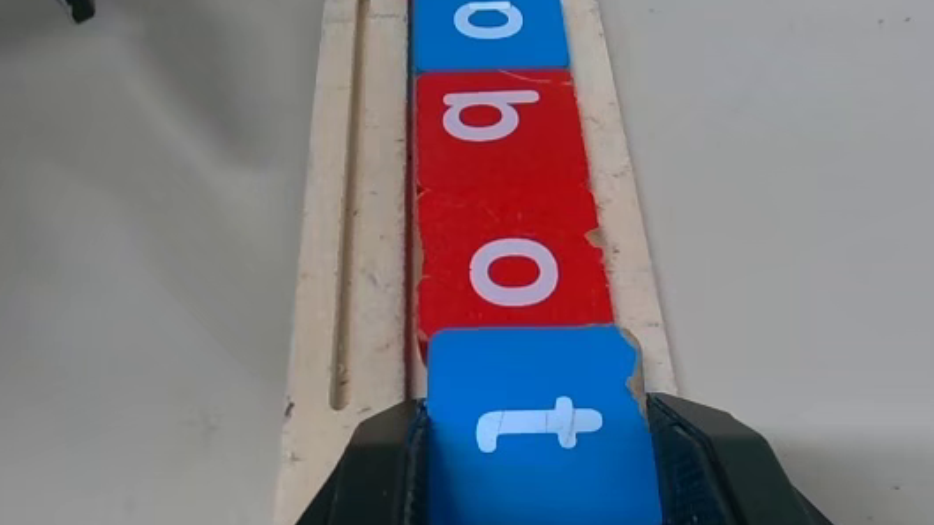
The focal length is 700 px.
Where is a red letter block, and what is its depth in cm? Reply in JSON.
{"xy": [497, 128], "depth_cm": 12.8}
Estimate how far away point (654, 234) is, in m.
0.126
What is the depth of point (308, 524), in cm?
7.0
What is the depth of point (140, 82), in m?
0.151
